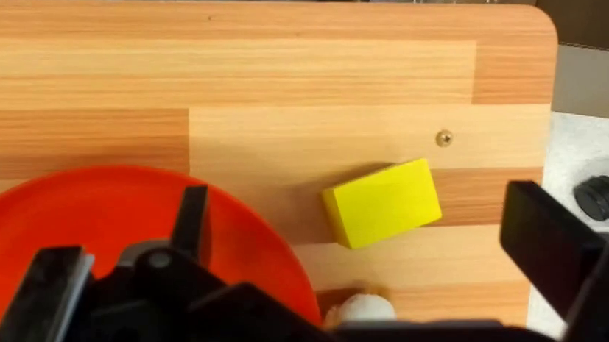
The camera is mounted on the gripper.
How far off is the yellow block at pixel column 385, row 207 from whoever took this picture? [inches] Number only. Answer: 9.7
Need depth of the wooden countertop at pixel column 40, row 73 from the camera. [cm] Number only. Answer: 22.5
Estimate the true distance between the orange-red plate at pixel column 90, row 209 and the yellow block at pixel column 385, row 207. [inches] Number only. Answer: 5.2
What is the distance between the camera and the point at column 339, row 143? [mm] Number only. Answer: 259
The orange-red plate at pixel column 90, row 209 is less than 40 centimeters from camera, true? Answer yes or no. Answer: Yes
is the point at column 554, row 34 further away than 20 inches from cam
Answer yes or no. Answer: No
